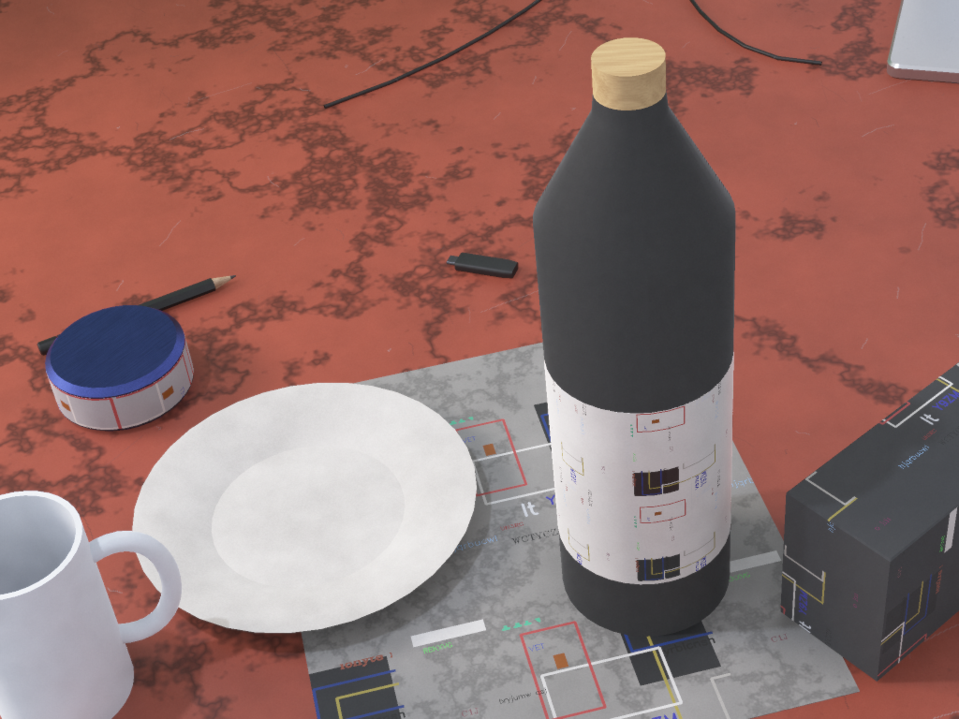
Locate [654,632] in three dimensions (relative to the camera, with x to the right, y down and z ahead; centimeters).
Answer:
(8.8, 13.8, 83.1)

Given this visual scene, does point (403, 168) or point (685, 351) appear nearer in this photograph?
point (685, 351)

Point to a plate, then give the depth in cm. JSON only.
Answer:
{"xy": [307, 506], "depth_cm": 91.9}

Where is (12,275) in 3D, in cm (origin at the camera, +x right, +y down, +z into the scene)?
(-31.8, -5.7, 111.6)

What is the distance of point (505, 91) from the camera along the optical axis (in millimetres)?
1238

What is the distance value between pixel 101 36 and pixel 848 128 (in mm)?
615

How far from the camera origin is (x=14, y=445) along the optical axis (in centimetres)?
98.6

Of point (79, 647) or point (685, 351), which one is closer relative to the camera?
point (685, 351)

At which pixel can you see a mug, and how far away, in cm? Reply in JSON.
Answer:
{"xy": [67, 612], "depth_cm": 76.9}

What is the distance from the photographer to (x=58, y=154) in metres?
1.227

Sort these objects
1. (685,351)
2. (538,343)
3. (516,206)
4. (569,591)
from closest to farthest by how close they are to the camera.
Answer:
(685,351) < (569,591) < (538,343) < (516,206)

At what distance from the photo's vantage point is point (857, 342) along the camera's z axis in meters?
0.988

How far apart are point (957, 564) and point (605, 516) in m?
0.175

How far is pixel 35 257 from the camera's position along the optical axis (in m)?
1.130

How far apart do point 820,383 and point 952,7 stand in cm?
43.1

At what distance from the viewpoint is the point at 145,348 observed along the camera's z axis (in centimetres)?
98.8

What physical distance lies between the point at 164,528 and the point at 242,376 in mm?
141

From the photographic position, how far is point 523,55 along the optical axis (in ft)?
4.183

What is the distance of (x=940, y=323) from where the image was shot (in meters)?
0.995
